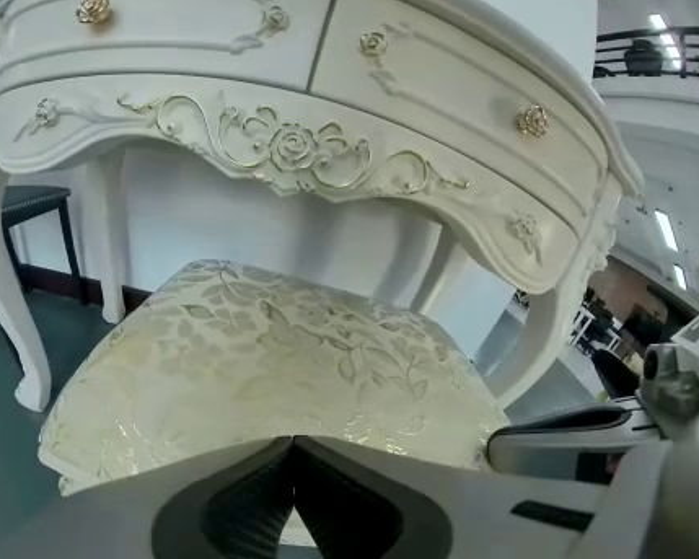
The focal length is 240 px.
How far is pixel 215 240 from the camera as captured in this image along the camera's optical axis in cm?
60.9

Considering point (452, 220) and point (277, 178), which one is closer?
point (277, 178)

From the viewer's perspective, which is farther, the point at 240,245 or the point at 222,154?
the point at 240,245

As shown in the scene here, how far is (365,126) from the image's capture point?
0.688ft

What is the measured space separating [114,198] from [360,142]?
24.65 inches

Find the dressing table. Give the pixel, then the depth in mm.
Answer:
(297, 134), 196 mm

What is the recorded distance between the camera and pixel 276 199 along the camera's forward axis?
0.61m

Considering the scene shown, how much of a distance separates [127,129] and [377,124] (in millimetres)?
221

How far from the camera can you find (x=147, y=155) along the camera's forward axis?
46.4 centimetres

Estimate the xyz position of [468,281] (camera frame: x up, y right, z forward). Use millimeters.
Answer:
(2, 403, 841)

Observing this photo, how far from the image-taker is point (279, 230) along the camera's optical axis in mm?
644

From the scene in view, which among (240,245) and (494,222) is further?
(240,245)

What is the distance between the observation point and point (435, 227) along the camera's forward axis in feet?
2.42

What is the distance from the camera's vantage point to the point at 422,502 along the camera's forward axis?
0.05m

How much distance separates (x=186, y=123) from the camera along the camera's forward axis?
0.17 m

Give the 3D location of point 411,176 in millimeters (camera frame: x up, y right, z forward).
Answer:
(95, 59, 231)

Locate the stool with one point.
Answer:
[284, 357]

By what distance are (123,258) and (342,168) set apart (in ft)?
2.39

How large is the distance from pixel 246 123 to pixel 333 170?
8.4 centimetres
